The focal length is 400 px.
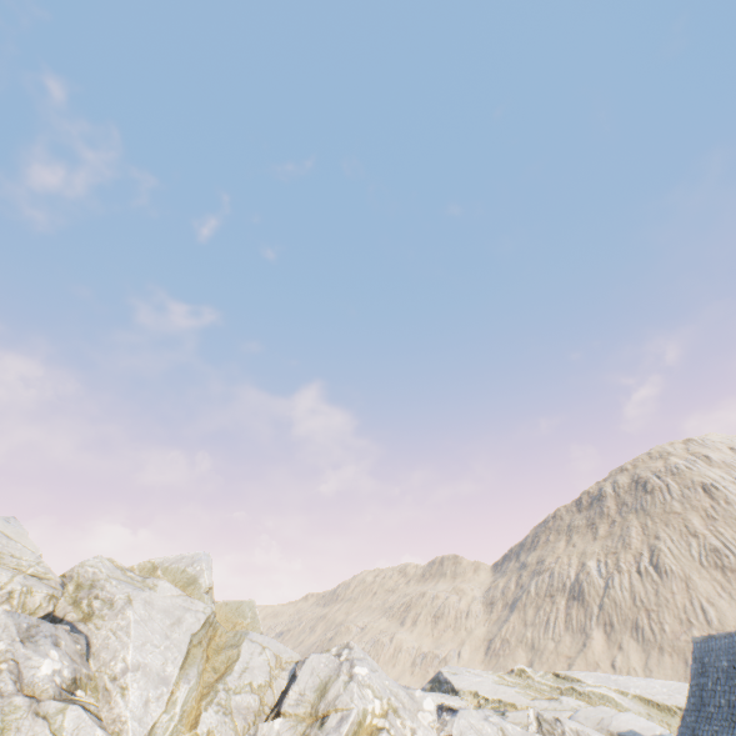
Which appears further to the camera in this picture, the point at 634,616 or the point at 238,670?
the point at 634,616

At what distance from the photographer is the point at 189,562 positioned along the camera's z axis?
2283cm

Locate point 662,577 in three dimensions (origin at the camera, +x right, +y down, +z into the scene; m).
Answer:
(45.72, 32.64, 61.28)

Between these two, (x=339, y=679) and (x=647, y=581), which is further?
(x=647, y=581)

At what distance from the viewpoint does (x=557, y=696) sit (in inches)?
999

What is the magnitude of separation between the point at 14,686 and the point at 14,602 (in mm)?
4587

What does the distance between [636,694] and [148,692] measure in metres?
28.8

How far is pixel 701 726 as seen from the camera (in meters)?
12.4

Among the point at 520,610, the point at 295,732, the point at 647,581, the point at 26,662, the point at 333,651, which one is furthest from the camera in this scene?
the point at 520,610

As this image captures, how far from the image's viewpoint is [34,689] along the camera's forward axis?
1387 cm

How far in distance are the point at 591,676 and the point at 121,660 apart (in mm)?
29539

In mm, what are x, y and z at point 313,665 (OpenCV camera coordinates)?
(-2634, 14355, 19080)

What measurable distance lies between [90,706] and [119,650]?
2.09 metres

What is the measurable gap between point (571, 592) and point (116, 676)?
7660 cm

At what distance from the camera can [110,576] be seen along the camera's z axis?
19702 millimetres

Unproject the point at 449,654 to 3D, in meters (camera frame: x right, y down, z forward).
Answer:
(14.82, 52.20, 72.00)

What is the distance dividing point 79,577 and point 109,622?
357cm

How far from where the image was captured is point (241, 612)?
26.3 meters

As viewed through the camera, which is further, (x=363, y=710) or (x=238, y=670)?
(x=238, y=670)

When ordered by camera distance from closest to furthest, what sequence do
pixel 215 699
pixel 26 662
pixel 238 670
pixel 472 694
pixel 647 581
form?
pixel 26 662
pixel 215 699
pixel 238 670
pixel 472 694
pixel 647 581

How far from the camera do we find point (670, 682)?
2660cm

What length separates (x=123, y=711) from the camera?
14.5 metres

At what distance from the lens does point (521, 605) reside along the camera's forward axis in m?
76.7
